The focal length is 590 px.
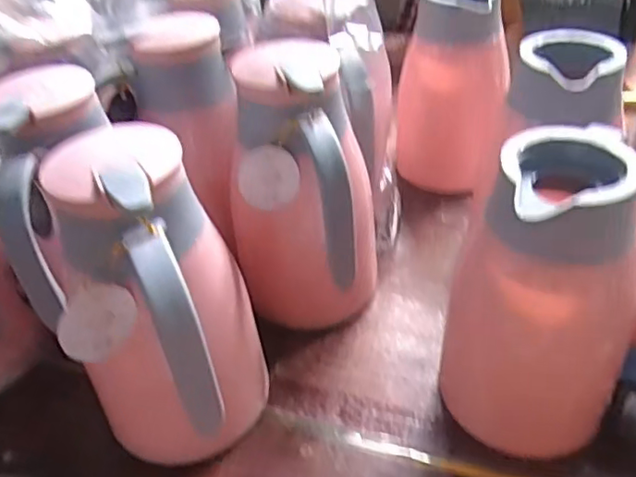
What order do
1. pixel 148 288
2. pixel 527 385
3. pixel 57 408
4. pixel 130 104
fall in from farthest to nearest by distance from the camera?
pixel 130 104, pixel 57 408, pixel 527 385, pixel 148 288

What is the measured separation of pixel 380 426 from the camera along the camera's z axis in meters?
0.495

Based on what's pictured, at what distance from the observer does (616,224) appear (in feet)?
1.183

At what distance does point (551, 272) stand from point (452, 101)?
36.4 centimetres

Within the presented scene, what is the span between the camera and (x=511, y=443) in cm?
46.8

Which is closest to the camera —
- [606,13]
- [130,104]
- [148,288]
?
[148,288]

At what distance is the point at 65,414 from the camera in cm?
51.5

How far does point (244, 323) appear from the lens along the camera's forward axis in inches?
18.29

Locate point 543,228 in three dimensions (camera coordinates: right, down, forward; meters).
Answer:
(0.137, -0.006, 0.360)

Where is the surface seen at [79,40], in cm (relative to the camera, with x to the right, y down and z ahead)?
(-23.4, -19.5, 58.1)

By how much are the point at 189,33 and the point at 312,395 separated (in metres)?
0.354

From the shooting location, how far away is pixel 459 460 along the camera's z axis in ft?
1.533

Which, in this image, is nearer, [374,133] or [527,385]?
[527,385]

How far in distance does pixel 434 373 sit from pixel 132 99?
390mm

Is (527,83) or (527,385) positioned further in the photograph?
(527,83)

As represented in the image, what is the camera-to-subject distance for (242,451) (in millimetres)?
484

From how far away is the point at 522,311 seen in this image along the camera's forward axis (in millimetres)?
417

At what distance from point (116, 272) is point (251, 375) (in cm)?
17.6

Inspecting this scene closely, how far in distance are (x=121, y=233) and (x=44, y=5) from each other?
347 millimetres

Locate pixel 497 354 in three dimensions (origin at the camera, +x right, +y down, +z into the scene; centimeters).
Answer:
(13.5, 8.7, 44.6)

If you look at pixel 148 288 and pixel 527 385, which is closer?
pixel 148 288

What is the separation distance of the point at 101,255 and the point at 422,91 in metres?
0.485

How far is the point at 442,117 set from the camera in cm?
71.6
